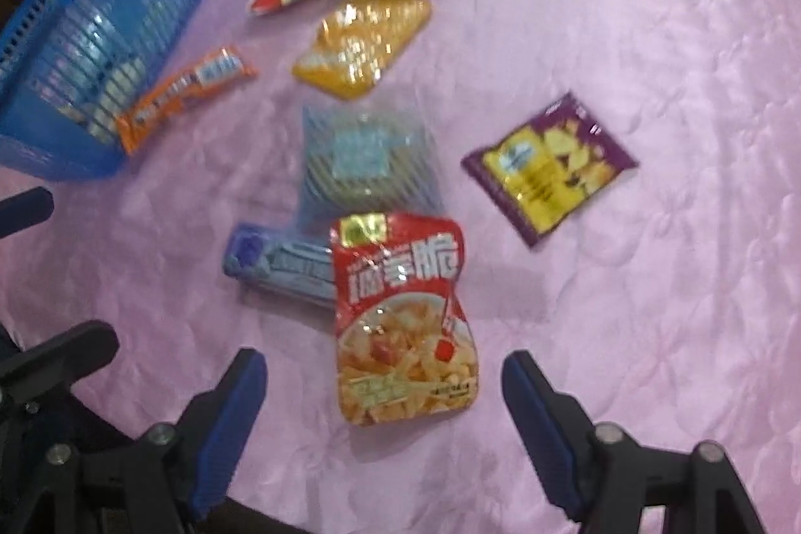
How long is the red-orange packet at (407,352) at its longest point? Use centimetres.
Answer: It comes to about 8.9 cm.
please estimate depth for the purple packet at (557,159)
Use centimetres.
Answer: Maybe 17.4 cm.
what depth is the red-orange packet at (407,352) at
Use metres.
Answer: Its depth is about 0.155 m.
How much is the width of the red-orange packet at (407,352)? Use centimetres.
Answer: Looks like 5.5 cm.
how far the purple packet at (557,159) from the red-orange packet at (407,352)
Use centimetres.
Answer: It's about 11.6 cm.
